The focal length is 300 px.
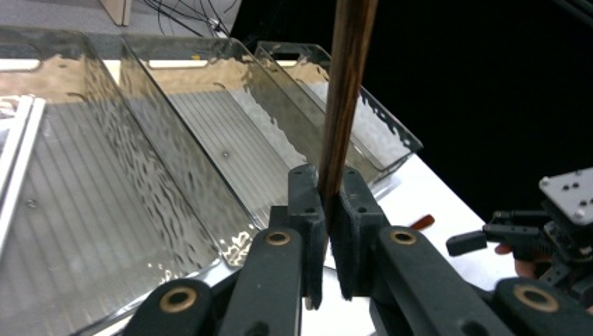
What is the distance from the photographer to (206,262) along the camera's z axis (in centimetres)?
22.3

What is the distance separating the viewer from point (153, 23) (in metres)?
1.61

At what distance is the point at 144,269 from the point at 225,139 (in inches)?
7.44

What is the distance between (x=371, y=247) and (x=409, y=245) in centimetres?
1.2

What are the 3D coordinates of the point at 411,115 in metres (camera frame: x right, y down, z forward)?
(0.404, -0.185, 1.057)

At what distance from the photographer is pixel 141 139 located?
0.25 meters

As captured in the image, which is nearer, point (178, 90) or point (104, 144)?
point (104, 144)

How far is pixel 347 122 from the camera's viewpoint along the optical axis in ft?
0.24

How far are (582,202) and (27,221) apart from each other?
445 millimetres

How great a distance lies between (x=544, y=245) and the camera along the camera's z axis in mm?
293

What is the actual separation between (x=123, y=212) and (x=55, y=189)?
0.06 metres

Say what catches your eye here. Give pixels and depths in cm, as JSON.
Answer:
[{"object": "chopstick", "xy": [347, 84], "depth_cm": 6.6}]

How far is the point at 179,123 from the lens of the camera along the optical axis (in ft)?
0.90

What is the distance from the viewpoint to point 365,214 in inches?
3.05

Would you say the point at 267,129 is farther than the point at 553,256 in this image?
Yes

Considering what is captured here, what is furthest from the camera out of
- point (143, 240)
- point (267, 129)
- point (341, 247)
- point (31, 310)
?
point (267, 129)

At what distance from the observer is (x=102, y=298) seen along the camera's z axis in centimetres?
22.0

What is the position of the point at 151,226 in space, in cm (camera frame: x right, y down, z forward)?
(-12.9, 5.1, 27.0)
